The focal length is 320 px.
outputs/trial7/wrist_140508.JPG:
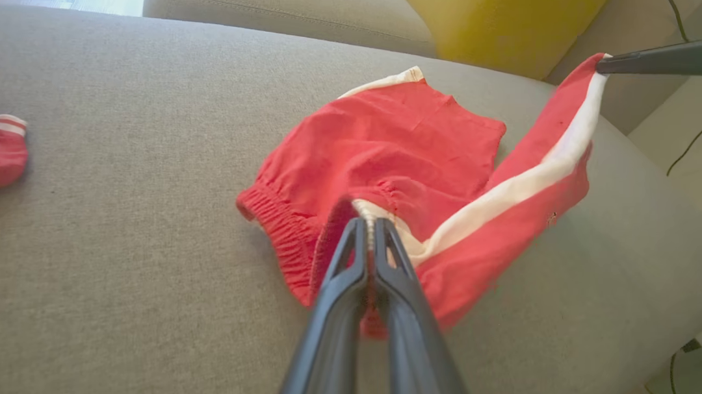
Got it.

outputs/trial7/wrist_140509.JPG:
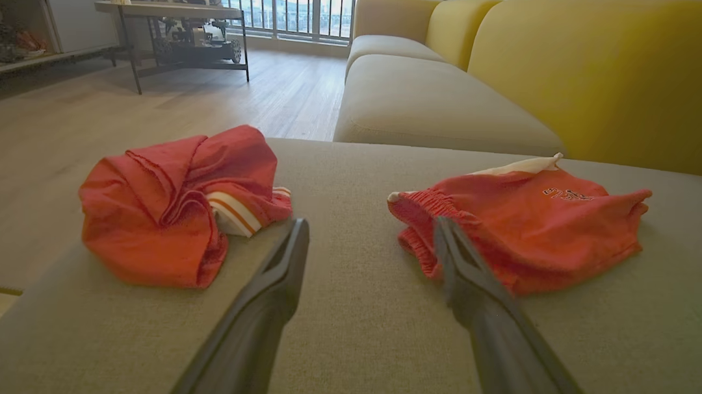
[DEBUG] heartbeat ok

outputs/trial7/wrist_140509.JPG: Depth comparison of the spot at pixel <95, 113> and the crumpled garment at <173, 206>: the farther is the spot at pixel <95, 113>.
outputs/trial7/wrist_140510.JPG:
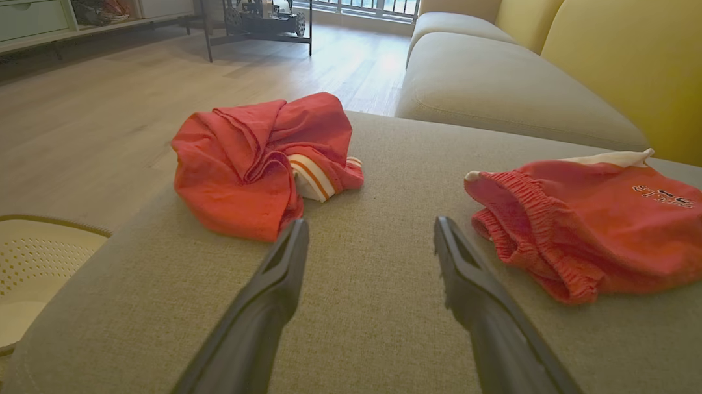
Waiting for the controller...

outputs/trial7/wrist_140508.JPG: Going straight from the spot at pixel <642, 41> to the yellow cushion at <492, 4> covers 0.311m.
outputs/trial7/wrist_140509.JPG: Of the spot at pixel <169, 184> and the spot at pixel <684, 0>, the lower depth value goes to the spot at pixel <169, 184>.
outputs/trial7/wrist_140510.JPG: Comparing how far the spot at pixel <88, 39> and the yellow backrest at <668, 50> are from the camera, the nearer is the yellow backrest at <668, 50>.
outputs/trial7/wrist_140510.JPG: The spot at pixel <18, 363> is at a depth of 0.218m.
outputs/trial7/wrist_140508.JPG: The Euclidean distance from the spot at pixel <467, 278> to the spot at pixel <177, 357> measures 0.147m.
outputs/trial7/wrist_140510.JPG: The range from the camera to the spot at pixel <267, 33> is 2.476m.
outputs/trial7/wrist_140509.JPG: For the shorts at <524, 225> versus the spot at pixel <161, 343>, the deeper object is the shorts at <524, 225>.
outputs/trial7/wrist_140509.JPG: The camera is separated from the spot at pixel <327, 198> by 0.366m.
